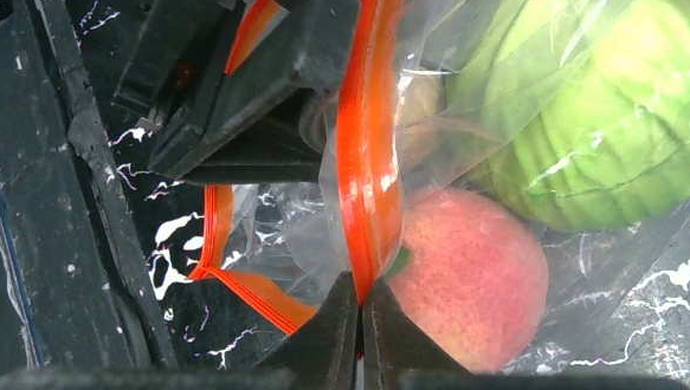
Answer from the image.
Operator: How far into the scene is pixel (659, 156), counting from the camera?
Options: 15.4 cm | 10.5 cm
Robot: 15.4 cm
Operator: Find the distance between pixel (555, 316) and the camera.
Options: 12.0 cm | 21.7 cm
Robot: 21.7 cm
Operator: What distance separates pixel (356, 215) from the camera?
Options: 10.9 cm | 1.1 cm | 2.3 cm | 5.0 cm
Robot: 10.9 cm
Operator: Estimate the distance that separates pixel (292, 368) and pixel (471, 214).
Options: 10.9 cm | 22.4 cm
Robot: 10.9 cm
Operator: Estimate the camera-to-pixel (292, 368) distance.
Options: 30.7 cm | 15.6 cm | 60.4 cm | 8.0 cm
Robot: 8.0 cm
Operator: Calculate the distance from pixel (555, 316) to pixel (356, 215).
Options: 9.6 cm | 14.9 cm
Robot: 14.9 cm
